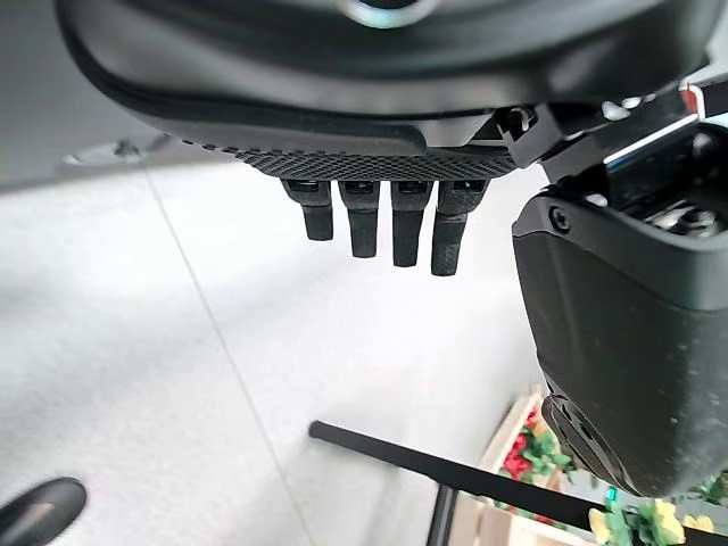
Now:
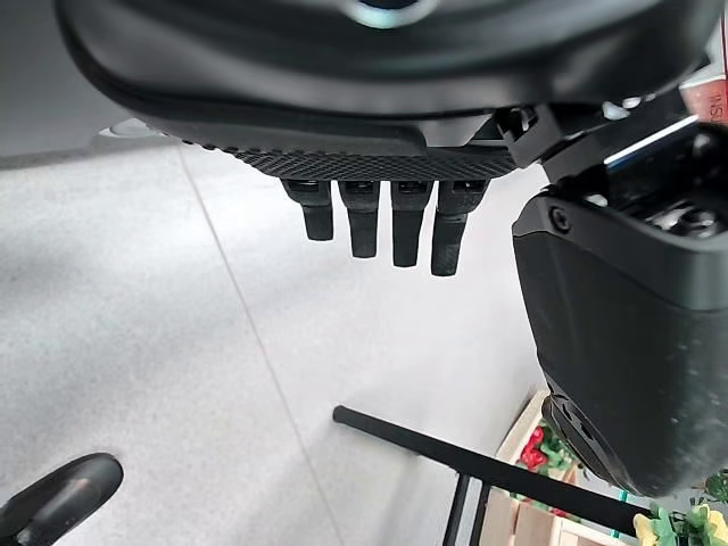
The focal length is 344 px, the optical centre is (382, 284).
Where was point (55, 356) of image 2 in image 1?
[18, 380]
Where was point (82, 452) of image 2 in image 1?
[45, 476]
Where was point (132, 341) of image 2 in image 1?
[97, 363]
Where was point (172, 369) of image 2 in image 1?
[139, 390]
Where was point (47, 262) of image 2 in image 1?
[10, 286]
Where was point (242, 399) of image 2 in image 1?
[213, 418]
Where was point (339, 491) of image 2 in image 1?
[316, 508]
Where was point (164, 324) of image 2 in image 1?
[131, 345]
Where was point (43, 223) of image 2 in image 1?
[7, 248]
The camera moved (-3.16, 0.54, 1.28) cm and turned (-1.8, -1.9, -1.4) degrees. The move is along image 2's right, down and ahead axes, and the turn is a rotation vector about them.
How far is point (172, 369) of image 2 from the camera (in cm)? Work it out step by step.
Match in image 1: (139, 390)
Lens distortion: small
Corrected for the turn = (139, 390) rotated by (1.8, 1.9, 1.4) degrees = (155, 370)
Disparity in x = 155 − 172 = -17 px
Pixels from centre = 155 − 382 = -227 px
Depth = (focal length × move right − pixels from centre × move ahead) ÷ disparity = (344 × (-3.16) − (-227) × 1.28) ÷ (-17) = (-1087.04 − (-290.56)) ÷ (-17) = -796.48 ÷ (-17) = 46.9 cm
